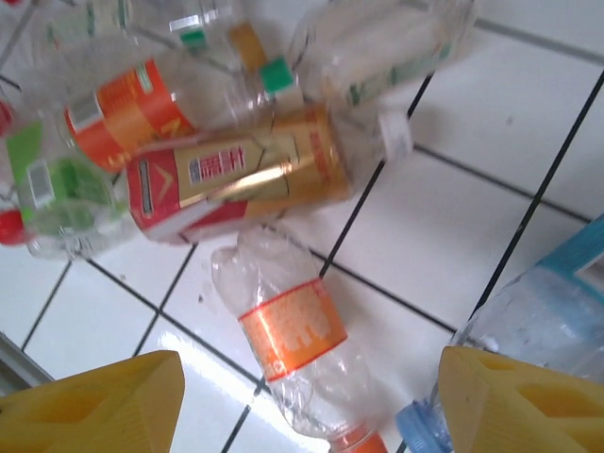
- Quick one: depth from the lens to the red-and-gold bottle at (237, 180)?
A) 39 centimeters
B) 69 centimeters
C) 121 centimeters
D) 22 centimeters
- D)
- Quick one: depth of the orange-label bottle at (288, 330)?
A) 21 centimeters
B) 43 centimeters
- A)
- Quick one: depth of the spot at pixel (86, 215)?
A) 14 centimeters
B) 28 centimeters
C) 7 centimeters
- B)
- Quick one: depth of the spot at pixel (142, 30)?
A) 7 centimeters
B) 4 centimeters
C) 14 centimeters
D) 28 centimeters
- D)
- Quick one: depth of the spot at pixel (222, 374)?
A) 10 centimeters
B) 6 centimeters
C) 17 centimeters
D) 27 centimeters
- D)
